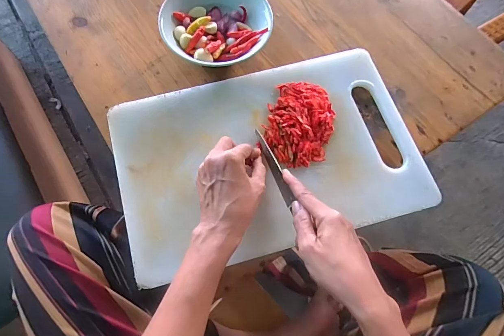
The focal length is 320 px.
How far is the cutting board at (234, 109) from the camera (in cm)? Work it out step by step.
Edge pixels: (121, 201), (405, 122)
Real size ≈ 39.7 cm
Size in pixels = √((405 - 121)² + (201 - 122)²) = 295 px
Depth = focal length · real size / size in pixels = 320 · 39.7 / 295 = 43.1 cm
